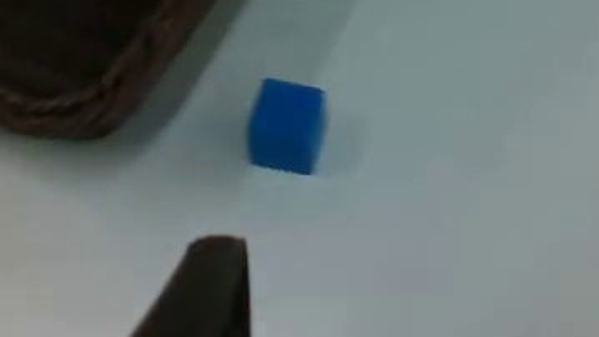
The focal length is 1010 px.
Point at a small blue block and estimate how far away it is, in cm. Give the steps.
Pixel: (287, 119)
Endpoints: (278, 169), (294, 84)
Size in the image = √((294 − 278)² + (169 − 84)²) = 86 px
True size ≈ 3.9 cm
Distance from the camera = focal length × true size ÷ size in the image = 1010 × 3.9 ÷ 86 = 45.8 cm
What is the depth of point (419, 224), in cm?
43.8
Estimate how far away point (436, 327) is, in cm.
40.7
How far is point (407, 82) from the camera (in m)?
0.489
